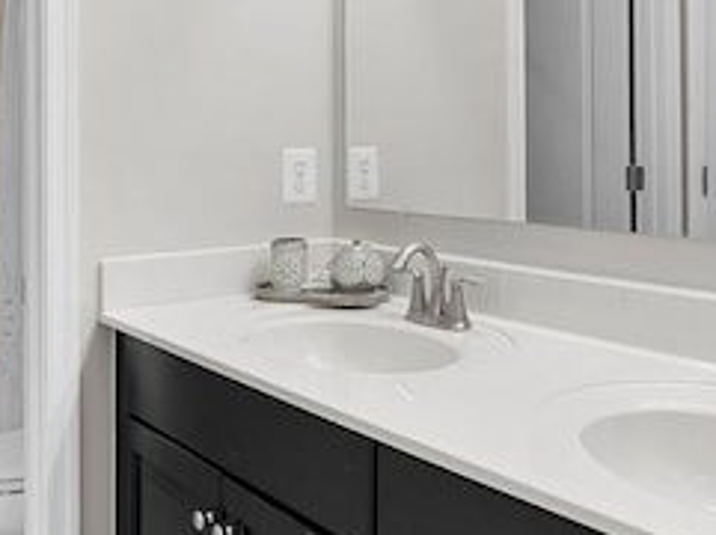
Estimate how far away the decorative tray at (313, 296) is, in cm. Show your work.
Endpoints: (252, 294), (388, 299)
Physical span ~ 26.7 cm
Apparent span = sqrt((388 - 252)**2 + (299 - 294)**2) = 136 px
Focal length ~ 910 px
Depth = focal length * physical span / apparent span = 910 * 26.7 / 136 = 178.7 cm
